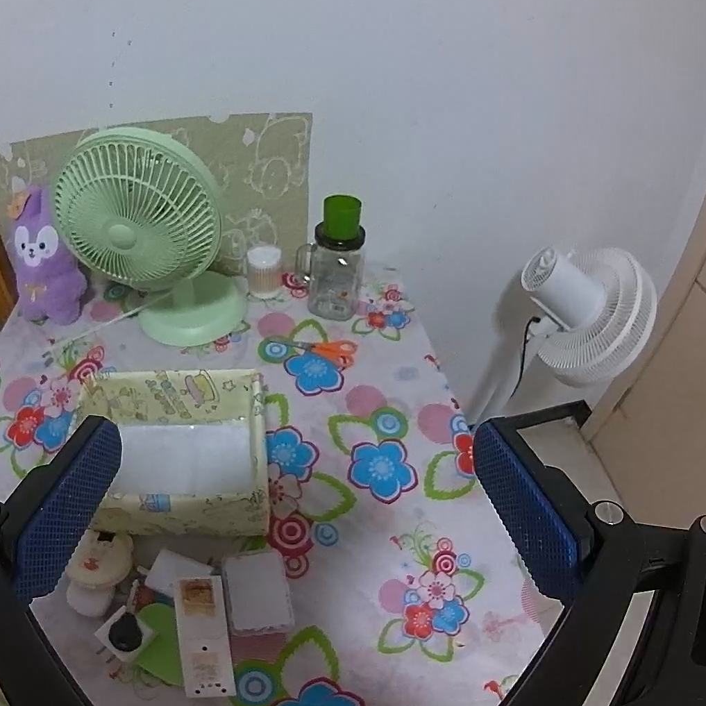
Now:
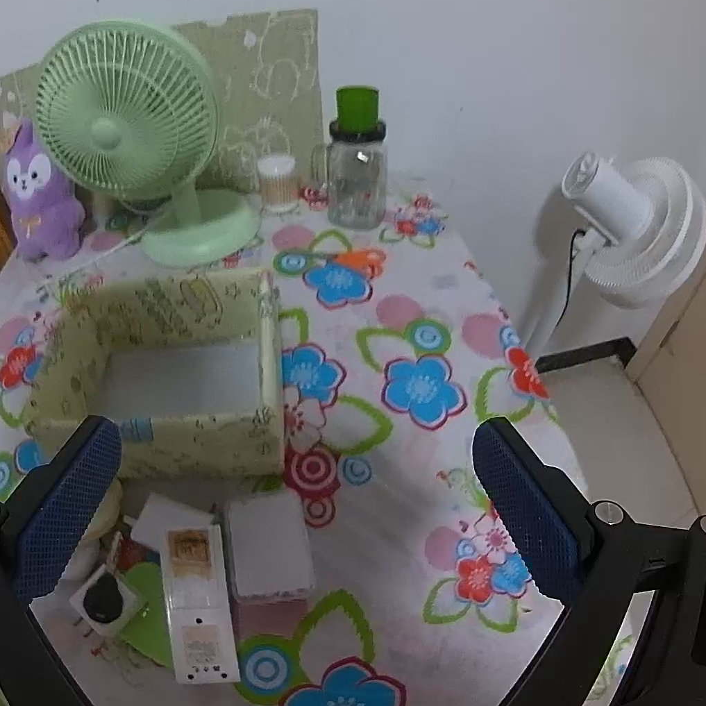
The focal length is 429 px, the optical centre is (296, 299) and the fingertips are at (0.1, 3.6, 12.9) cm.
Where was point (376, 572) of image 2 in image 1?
[341, 613]
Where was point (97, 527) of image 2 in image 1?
[113, 574]
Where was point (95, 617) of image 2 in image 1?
[119, 647]
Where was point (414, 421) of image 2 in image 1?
[373, 495]
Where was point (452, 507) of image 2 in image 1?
[402, 564]
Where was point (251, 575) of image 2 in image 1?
[244, 614]
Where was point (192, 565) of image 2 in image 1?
[199, 606]
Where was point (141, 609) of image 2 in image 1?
[153, 640]
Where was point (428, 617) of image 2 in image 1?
[381, 648]
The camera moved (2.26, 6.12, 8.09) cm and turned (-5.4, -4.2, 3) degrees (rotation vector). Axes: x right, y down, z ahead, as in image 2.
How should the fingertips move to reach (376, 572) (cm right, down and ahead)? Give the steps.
Match in image 1: (341, 613)
Lens distortion: too large to triangulate
Depth by eye ≈ 27.0 cm
Right of the camera ≈ 6.0 cm
Down from the camera ≈ 20.5 cm
From the fingertips = (right, down, depth) − fingertips = (6.0, 20.5, 27.0) − (0.1, 3.6, 12.9) = (5.9, 16.9, 14.1) cm
Between the fingers? no
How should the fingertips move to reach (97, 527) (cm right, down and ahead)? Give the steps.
Match in image 1: (113, 574)
Lens distortion: large, but it mostly cancels out here
Without the rotation = (113, 574) rotated by (5.4, 4.2, -3) degrees = (170, 521)
Parallax in x = 170 − 97 = 73 px
Pixels from centre = 170 − 296 = -126 px
Depth = (focal length × move right − pixels from centre × move ahead) / parallax = (429 × 2.26 − (-126) × 8.09) / 73 = (969.54 − (-1019.34)) / 73 = 1988.88 / 73 = 27.2 cm
Right of the camera ≈ -15.4 cm
Down from the camera ≈ 17.7 cm
From the fingertips = (right, down, depth) − fingertips = (-15.4, 17.7, 27.2) − (0.1, 3.6, 12.9) = (-15.5, 14.1, 14.3) cm
Between the fingers? no
